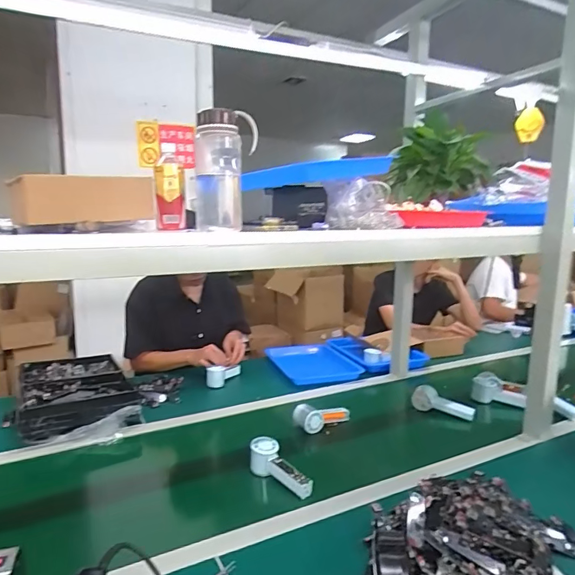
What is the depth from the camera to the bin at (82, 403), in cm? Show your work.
Edges: (12, 424), (126, 377)
True size across the view ≈ 35.1 cm
Apparent size = √((126 - 12)² + (424 - 377)²) = 123 px
Focal length ≈ 420 px
Distance = focal length · true size / apparent size = 420 · 35.1 / 123 = 119.9 cm
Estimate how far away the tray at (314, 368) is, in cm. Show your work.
Edges: (264, 351), (364, 372)
True size across the view ≈ 37.3 cm
Apparent size = √((364 - 264)² + (372 - 351)²) = 102 px
Distance = focal length · true size / apparent size = 420 · 37.3 / 102 = 153.6 cm
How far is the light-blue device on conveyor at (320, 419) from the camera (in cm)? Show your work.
Edges: (292, 413), (349, 419)
True size across the view ≈ 14.7 cm
Apparent size = √((349 - 292)² + (419 - 413)²) = 57 px
Distance = focal length · true size / apparent size = 420 · 14.7 / 57 = 108.3 cm
